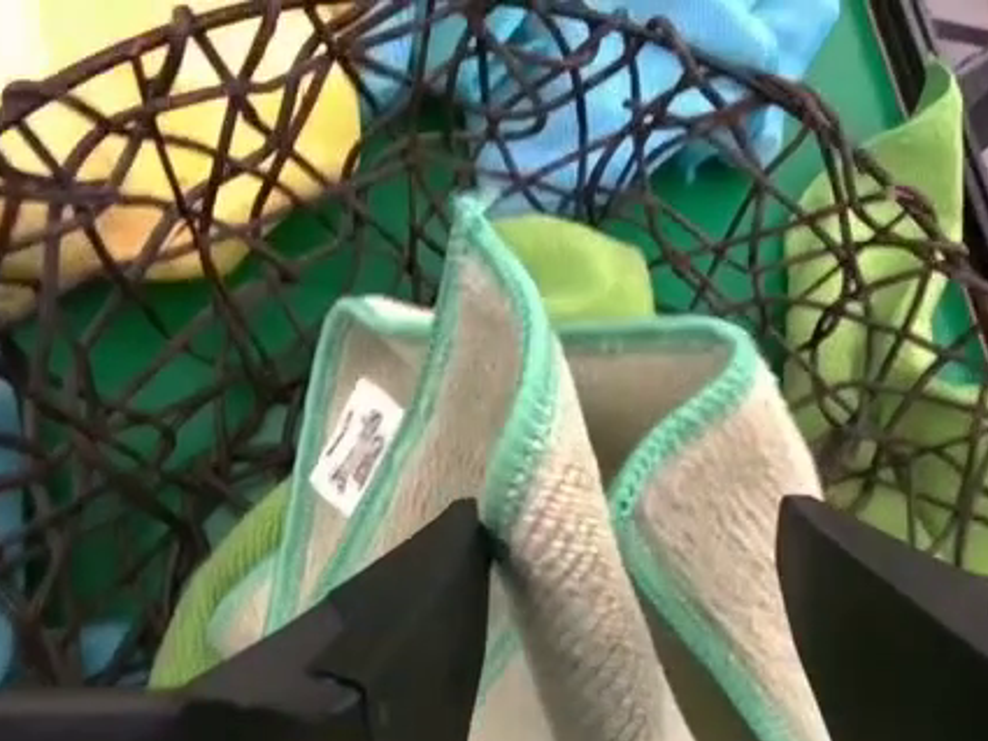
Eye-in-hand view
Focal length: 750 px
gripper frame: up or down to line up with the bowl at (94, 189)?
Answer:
up
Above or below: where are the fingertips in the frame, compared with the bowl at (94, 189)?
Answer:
below
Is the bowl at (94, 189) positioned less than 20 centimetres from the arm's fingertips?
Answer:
yes
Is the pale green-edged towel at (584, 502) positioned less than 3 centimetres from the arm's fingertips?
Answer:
yes
